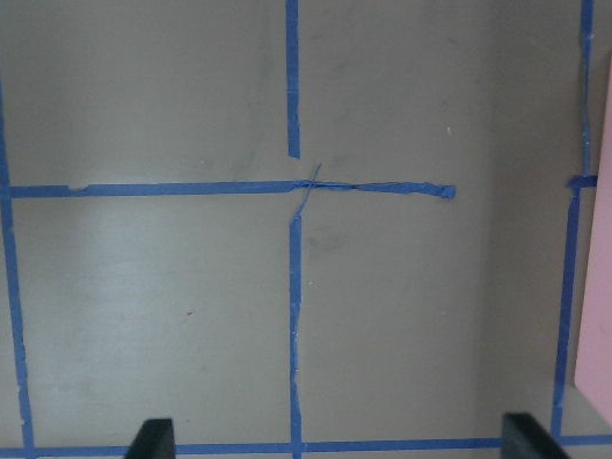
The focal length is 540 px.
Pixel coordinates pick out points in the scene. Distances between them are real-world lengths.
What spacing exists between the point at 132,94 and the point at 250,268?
0.17 meters

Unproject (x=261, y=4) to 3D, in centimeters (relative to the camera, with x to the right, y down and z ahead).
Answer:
(-3.6, -18.0, 42.9)

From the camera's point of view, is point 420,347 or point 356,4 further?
point 420,347

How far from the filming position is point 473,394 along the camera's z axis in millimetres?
480

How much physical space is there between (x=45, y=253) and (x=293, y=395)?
248 mm

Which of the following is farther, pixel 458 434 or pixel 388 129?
pixel 458 434

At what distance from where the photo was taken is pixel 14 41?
428mm

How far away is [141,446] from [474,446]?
43.3cm

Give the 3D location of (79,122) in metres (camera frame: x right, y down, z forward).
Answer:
(-0.186, -0.088, 0.439)

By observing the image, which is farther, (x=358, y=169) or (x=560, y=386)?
(x=560, y=386)

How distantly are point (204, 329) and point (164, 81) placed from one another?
0.694 feet

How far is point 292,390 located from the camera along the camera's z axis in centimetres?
47.6

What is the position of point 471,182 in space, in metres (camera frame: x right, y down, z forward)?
(0.138, -0.039, 0.454)

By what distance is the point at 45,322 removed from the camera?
0.46 m

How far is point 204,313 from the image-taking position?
46.4 cm

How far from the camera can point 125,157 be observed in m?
0.44

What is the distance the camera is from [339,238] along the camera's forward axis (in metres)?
0.46

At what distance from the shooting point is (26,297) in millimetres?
459

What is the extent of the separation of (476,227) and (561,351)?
5.38 inches

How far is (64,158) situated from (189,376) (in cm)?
21.5

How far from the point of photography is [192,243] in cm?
45.5
